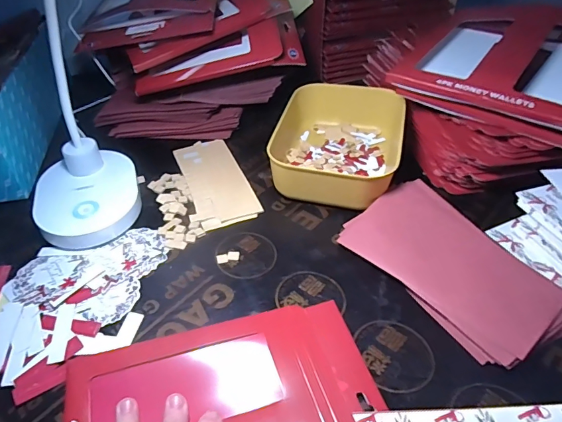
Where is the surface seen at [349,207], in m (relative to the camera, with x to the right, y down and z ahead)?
(0.072, -0.004, 0.472)

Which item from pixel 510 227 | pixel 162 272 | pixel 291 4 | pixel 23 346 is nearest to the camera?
pixel 23 346

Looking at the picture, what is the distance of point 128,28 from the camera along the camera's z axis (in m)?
0.564

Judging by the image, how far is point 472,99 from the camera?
462mm

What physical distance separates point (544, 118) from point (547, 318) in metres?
0.189

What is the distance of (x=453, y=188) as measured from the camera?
51.2 cm

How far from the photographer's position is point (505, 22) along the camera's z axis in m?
0.550

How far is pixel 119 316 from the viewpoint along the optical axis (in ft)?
1.232

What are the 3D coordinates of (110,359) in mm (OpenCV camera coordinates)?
(-144, 125, 337)

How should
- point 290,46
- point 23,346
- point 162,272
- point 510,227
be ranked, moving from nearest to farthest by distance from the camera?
point 23,346 → point 162,272 → point 510,227 → point 290,46

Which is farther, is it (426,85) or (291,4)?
(291,4)

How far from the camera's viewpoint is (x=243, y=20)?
583 mm

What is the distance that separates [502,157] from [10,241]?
26.74 inches

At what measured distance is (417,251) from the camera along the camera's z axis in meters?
0.412

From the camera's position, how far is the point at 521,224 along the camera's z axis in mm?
456

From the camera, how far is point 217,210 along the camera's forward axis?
1.570 ft

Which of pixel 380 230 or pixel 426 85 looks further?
pixel 426 85

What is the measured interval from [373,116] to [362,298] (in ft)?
0.952

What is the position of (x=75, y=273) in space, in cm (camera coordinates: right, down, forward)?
(-21.1, 6.4, 40.5)

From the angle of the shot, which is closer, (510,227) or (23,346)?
(23,346)

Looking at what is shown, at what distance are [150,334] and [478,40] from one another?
512mm

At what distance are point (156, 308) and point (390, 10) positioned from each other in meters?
0.571

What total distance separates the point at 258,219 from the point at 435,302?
0.635 ft
